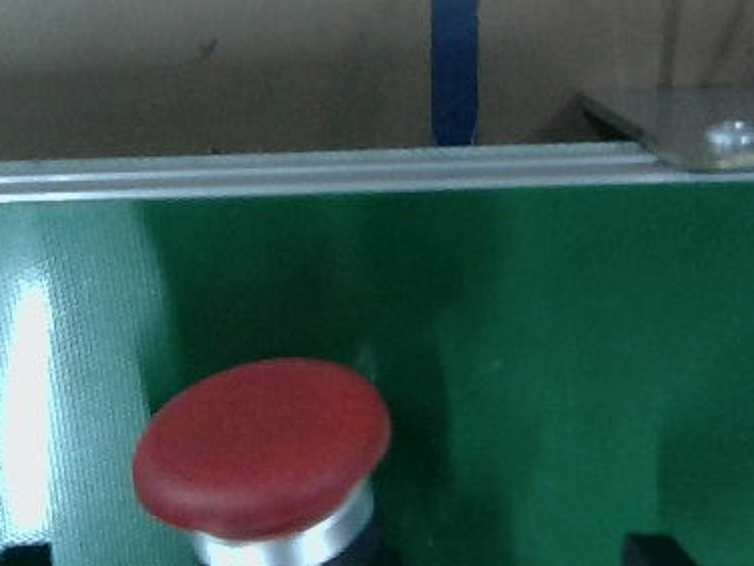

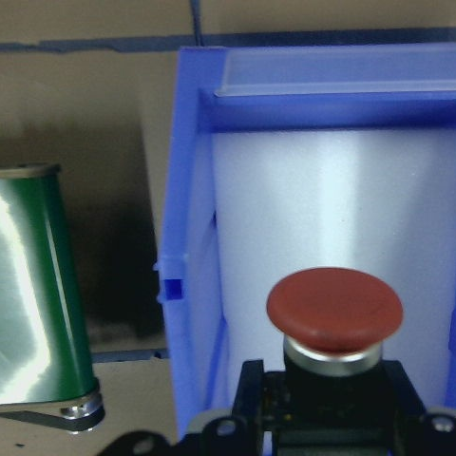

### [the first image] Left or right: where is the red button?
left

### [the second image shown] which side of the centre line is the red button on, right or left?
right

